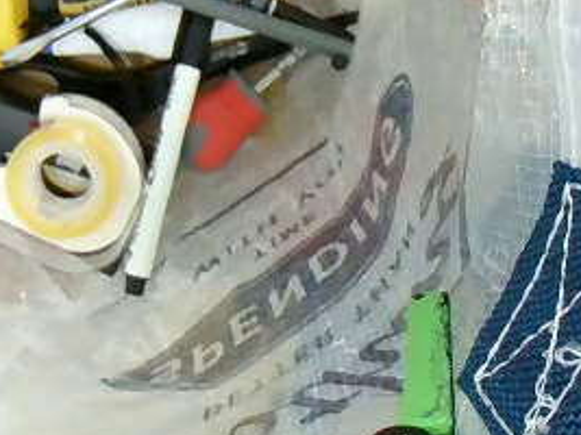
Could you estimate how far pixel <207, 207> is from the camera? Tell me briefly.
Answer: Roughly 323 mm.
Estimate the distance from the camera to pixel <90, 120>. Tell me briefly.
Answer: That's 298 mm.
How far away does pixel <253, 209> sit from the point where this was shot? Tell me briefly.
Answer: Close to 303 mm.
